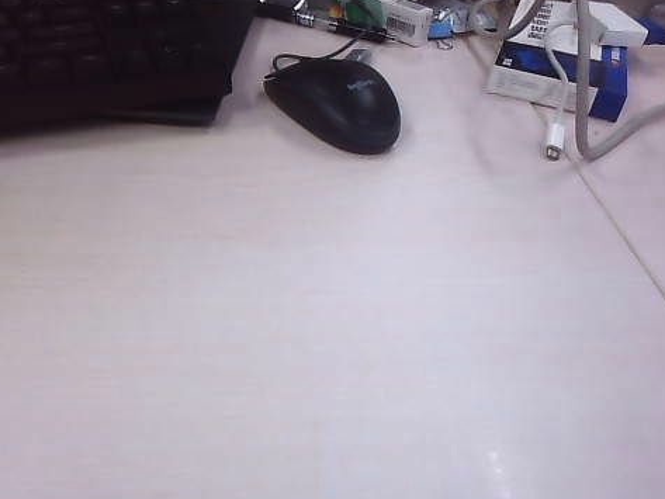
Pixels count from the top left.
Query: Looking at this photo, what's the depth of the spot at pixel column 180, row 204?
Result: About 0.345 meters.
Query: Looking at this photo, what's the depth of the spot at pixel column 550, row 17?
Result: About 0.551 meters.
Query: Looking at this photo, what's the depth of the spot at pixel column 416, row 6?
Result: About 0.546 meters.
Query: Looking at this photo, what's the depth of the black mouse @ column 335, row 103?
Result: About 0.398 meters.
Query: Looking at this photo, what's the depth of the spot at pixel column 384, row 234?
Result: About 0.341 meters.
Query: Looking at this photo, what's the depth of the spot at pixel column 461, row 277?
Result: About 0.318 meters.
